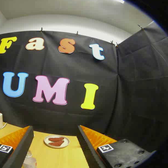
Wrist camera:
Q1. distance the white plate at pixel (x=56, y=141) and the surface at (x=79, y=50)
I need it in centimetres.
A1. Approximately 107.5 cm.

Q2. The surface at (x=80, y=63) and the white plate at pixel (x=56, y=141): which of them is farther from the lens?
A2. The surface at (x=80, y=63).

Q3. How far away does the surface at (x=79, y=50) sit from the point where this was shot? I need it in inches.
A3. Approximately 39.3 in.

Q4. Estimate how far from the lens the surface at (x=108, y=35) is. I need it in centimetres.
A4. Approximately 126.0 cm.

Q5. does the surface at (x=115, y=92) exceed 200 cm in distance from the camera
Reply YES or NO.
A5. NO.

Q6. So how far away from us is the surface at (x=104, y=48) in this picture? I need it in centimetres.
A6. Approximately 111.1 cm.

